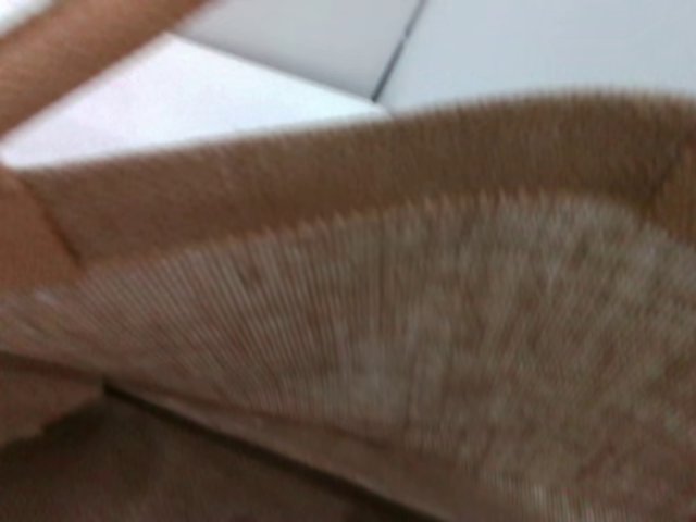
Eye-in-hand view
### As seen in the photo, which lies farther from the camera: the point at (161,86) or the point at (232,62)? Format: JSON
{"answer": "point at (232,62)"}

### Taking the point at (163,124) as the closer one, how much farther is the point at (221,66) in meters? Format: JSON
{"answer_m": 0.120}

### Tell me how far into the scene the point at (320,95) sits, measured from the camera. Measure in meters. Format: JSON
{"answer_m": 0.658}

